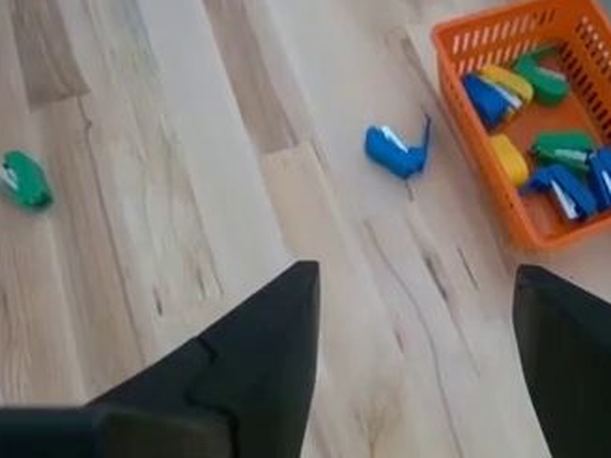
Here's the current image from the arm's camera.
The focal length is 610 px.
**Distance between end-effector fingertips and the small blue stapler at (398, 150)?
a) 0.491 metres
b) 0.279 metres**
b

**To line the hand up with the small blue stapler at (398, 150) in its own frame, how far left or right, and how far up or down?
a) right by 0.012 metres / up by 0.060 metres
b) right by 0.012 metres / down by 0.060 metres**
b

